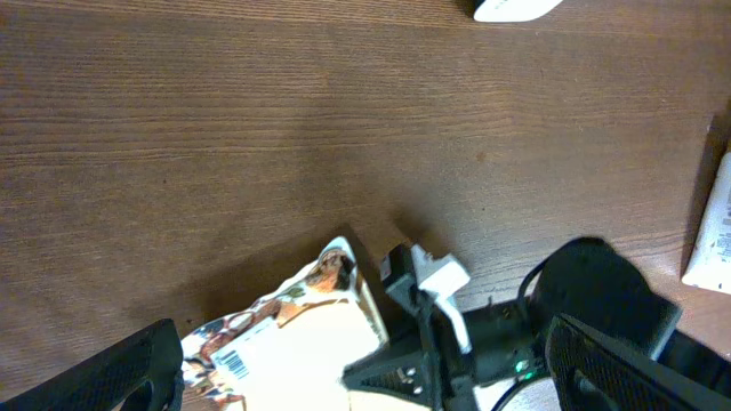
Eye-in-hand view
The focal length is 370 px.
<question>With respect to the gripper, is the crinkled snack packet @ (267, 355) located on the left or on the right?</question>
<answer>The answer is left.</answer>
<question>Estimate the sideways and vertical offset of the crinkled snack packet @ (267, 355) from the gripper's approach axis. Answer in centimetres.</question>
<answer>You'd move 7.7 cm to the left and 15.9 cm down.</answer>
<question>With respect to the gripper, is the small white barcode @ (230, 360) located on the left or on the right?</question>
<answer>The answer is left.</answer>
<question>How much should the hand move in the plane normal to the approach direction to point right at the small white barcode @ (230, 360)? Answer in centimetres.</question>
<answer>In gripper coordinates, pointing the fingers straight at the small white barcode @ (230, 360) calls for a shift of 10.3 cm to the left and 15.6 cm down.</answer>
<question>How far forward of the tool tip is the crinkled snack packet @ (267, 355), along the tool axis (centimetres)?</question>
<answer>Looks like 13.6 cm.</answer>
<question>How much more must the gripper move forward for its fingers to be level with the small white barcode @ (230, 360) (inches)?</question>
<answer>The small white barcode @ (230, 360): 5.0 in.</answer>
